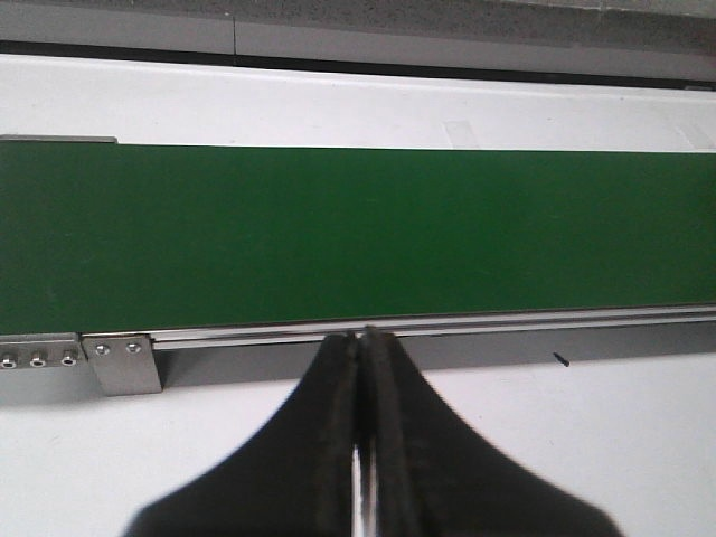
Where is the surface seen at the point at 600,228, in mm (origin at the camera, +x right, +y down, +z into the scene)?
(174, -11, 398)

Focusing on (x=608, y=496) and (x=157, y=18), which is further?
(x=157, y=18)

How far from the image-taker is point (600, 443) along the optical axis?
366 millimetres

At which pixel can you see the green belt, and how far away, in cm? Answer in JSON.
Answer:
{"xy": [358, 235], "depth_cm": 36.2}

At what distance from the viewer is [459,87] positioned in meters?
0.611

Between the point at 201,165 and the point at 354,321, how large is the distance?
0.160 metres

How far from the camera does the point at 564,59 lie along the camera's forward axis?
630mm

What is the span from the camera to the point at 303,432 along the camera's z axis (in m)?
0.078

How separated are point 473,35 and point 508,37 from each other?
0.127 ft

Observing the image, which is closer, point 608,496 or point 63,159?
point 608,496

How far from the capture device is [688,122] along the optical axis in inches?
24.95

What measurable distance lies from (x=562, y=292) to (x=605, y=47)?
386mm

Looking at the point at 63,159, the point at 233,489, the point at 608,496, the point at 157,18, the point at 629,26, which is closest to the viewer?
the point at 233,489

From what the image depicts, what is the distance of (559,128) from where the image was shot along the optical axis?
0.590 metres

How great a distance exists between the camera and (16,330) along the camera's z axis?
28.5 cm

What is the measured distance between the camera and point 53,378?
1.118 feet

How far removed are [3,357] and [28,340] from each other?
16mm

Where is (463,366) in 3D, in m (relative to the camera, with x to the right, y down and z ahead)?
(0.074, 0.087, 0.390)
